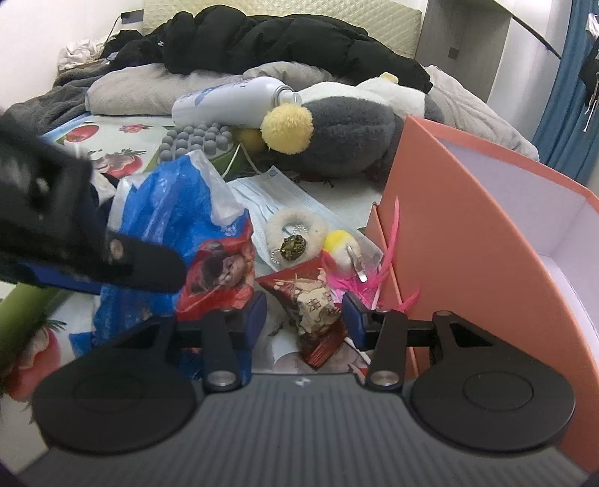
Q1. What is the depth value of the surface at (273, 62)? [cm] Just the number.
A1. 45.4

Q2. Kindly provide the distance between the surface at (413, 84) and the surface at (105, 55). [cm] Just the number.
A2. 164.5

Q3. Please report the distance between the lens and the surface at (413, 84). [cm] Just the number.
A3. 43.8

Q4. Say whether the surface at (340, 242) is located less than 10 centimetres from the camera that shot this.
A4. no

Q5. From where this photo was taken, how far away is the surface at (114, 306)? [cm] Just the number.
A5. 9.4

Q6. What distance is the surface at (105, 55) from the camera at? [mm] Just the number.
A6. 1037

